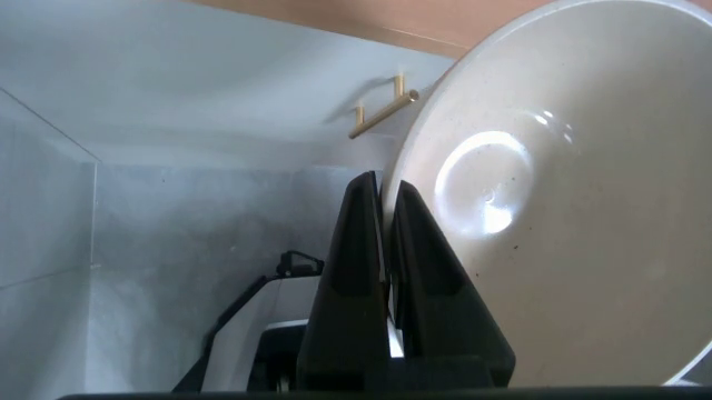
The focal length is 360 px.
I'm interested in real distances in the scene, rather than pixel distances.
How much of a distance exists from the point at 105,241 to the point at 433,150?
87.1 centimetres

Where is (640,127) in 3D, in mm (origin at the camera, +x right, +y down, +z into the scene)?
(115, -31, 144)

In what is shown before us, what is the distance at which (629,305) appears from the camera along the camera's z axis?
148 mm

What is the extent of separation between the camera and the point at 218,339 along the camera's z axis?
676 mm

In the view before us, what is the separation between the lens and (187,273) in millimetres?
855

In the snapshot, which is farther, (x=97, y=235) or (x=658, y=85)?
(x=97, y=235)

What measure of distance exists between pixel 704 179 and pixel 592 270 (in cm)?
5.3

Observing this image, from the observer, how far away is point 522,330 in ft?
0.50

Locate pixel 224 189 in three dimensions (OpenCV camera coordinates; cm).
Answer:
(-31.6, -3.6, 86.8)

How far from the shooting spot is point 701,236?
137 millimetres

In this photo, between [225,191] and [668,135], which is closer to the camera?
[668,135]

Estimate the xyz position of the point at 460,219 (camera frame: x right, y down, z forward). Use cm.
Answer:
(4.7, 0.7, 16.3)

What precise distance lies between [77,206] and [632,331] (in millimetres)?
820

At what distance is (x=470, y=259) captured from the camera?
0.17m

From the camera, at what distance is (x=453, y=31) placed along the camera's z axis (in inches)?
9.04

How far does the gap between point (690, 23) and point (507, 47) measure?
53 millimetres

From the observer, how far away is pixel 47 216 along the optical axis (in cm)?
53.5

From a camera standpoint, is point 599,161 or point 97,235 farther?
point 97,235

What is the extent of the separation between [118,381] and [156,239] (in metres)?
0.34

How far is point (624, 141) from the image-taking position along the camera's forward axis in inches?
5.88
